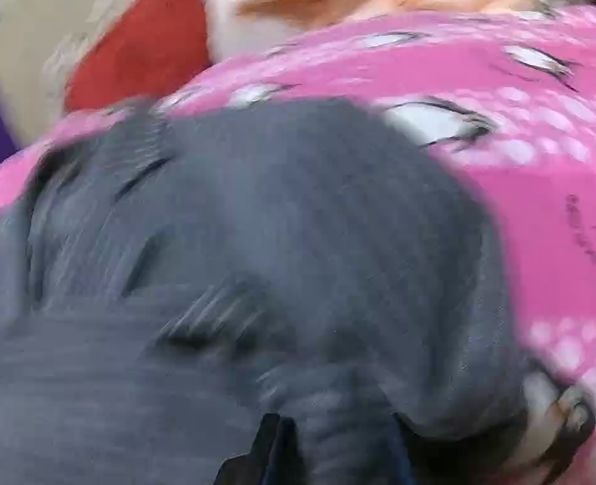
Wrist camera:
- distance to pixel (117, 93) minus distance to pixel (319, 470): 0.613 metres.
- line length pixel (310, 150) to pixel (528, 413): 0.113 metres.
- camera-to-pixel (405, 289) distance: 0.107 metres.
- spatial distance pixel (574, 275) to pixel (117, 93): 0.812 metres.
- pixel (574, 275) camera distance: 0.116 metres.
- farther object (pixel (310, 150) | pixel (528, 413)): Pixel (310, 150).
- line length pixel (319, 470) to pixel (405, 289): 0.055 metres.
